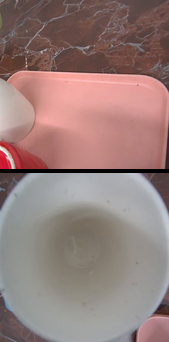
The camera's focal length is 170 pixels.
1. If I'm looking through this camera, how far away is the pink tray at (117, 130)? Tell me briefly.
From the lens, the pink tray at (117, 130) is about 9.8 inches away.
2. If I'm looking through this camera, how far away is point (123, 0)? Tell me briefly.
From the lens, point (123, 0) is about 15.2 inches away.
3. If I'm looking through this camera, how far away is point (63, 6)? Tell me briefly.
From the lens, point (63, 6) is about 16.9 inches away.
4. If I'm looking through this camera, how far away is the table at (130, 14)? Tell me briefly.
From the lens, the table at (130, 14) is about 14.2 inches away.
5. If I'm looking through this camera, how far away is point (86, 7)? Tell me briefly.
From the lens, point (86, 7) is about 15.9 inches away.
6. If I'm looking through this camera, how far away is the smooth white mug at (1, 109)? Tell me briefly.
From the lens, the smooth white mug at (1, 109) is about 8.2 inches away.
